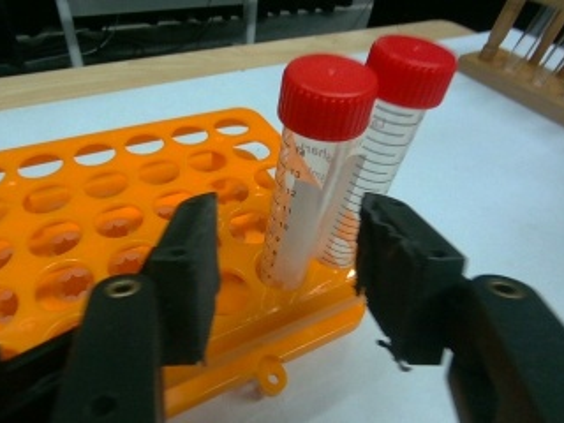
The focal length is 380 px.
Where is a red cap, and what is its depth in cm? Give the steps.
Position in the image: (326, 90)
Opposite edges: (280, 88), (370, 106)
Size in pixels = sqrt((370 - 280)^2 + (106 - 88)^2) = 92 px
Physical size ≈ 1.9 cm
Distance from the camera = focal length * physical size / size in pixels = 380 * 1.9 / 92 = 7.8 cm
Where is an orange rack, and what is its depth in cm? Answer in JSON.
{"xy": [16, 224], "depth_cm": 13.9}
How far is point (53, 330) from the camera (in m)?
0.112
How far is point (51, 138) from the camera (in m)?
0.255
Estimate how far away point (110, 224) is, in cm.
14.6
